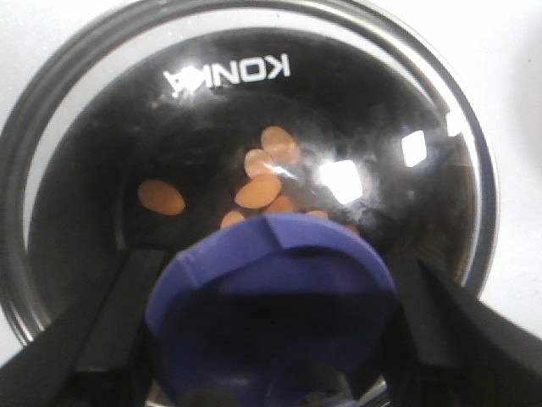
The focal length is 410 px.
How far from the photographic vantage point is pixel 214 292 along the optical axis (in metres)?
0.084

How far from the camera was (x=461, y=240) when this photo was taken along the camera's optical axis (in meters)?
0.174

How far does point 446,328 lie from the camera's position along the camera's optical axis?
8.6 cm

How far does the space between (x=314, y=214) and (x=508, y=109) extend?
5.68 inches

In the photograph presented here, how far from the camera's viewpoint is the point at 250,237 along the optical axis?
82 millimetres

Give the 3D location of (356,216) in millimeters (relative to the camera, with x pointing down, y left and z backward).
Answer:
(17, -46, -227)

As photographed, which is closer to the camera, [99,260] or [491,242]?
[491,242]

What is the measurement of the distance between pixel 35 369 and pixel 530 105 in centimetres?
29.3

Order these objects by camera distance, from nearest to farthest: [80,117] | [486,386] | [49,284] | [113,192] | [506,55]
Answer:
[486,386] → [49,284] → [80,117] → [113,192] → [506,55]

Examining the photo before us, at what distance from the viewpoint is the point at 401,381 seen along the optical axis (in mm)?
84

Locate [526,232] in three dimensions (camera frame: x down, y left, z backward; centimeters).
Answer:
(3.1, -16.6, -27.4)

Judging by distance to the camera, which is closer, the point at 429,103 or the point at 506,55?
the point at 429,103

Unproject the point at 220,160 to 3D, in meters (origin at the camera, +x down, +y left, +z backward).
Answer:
(-0.013, 0.028, -0.228)

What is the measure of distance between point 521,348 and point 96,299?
82mm

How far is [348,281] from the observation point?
0.285ft

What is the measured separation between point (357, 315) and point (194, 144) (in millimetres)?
155

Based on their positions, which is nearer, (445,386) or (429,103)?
(445,386)

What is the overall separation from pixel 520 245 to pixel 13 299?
28.6cm

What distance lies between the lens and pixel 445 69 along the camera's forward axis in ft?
0.606

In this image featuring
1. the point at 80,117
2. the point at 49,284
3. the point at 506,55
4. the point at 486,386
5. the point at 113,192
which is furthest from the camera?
the point at 506,55

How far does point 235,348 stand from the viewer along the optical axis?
0.088 meters

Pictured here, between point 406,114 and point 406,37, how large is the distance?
0.112ft

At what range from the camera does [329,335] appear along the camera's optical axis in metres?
0.090
